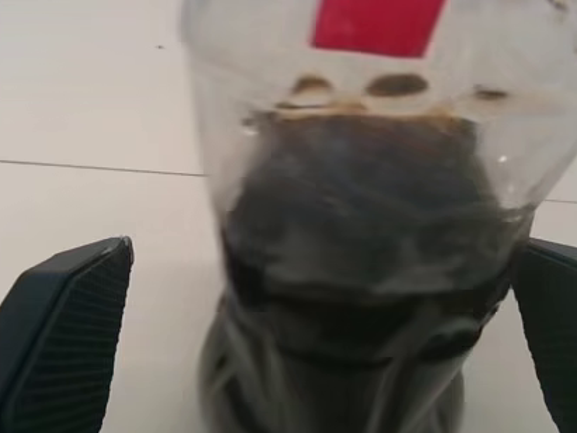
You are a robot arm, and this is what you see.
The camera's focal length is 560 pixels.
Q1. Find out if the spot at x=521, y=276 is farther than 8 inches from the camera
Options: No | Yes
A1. No

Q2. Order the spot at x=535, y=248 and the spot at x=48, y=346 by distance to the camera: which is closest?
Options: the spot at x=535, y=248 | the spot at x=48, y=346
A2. the spot at x=48, y=346

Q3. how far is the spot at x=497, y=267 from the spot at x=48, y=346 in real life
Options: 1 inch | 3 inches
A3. 3 inches

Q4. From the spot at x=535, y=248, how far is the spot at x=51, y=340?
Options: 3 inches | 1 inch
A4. 3 inches

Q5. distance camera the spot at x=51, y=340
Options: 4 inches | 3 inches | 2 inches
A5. 3 inches

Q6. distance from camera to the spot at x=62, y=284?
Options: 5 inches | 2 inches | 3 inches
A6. 3 inches

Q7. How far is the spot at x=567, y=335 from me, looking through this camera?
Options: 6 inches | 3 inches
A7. 3 inches

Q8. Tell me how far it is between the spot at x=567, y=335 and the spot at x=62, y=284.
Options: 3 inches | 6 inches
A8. 3 inches

